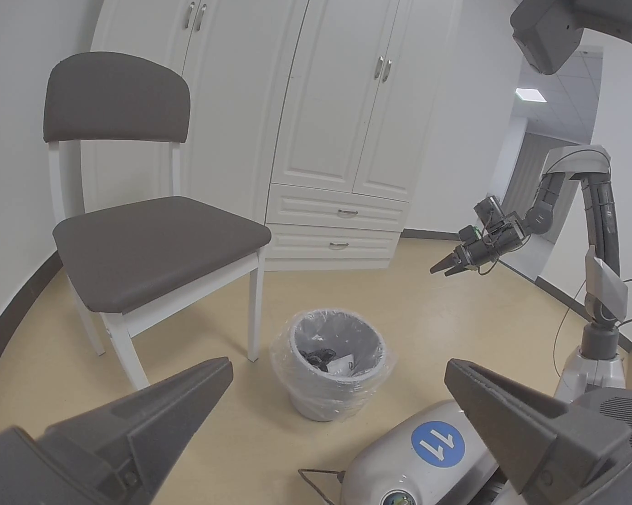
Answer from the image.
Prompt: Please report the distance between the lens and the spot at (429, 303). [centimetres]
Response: It's about 118 cm away.

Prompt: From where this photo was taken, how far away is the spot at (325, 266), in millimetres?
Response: Its depth is about 1293 mm.

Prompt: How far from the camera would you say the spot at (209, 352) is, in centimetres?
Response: Maybe 69 cm.

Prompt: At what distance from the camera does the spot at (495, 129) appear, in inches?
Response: Depth: 74 in.

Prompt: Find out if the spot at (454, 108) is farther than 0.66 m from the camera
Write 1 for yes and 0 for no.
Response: 1

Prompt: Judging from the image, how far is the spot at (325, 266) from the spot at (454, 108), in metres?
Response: I'd say 1.78 m.

